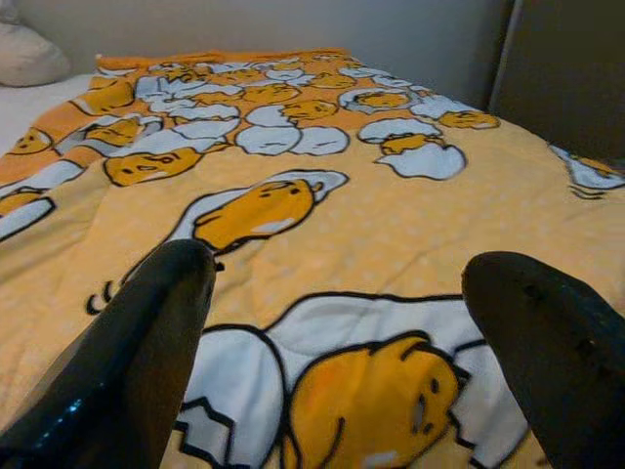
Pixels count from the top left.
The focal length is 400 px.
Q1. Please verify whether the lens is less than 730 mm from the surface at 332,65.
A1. No.

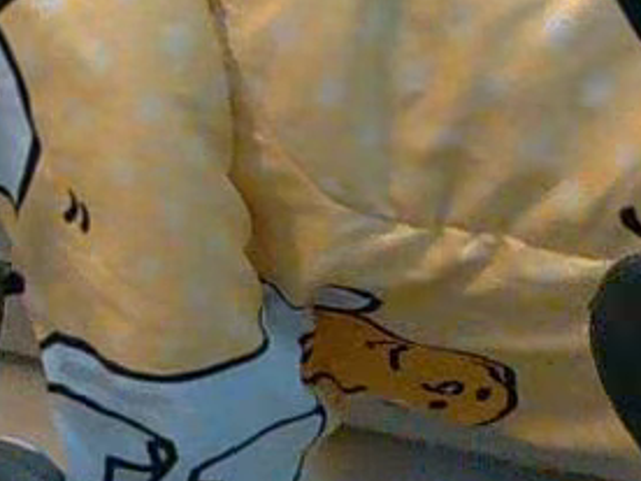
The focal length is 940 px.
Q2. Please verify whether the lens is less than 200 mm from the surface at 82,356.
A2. No.

